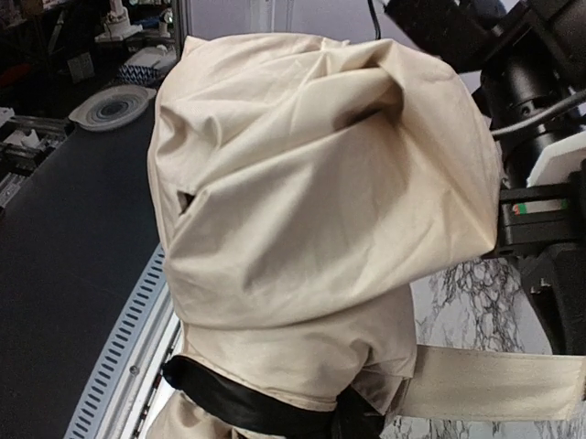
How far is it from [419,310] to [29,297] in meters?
0.549

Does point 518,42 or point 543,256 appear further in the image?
point 518,42

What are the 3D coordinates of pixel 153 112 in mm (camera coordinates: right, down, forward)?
(-285, -226, 615)

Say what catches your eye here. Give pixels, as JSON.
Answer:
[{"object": "black band", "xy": [246, 402]}, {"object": "fabric", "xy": [311, 183]}]

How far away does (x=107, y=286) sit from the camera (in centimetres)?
36.9

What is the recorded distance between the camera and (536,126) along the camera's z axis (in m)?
0.117

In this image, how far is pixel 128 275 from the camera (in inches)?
15.10

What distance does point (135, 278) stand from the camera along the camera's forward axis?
1.254 ft

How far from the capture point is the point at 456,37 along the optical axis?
0.148 m

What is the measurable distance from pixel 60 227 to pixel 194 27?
0.496 metres

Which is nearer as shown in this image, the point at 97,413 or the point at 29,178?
the point at 97,413

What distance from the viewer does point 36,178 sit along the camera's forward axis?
476 mm

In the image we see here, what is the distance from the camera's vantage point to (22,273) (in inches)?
14.12

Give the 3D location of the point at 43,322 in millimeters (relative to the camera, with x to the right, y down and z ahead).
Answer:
(-325, 141, 321)

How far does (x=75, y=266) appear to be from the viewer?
1.246 ft

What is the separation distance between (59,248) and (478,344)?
62.5 centimetres

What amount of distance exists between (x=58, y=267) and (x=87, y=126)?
343 mm

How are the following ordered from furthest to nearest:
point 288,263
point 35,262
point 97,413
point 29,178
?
point 29,178, point 35,262, point 97,413, point 288,263
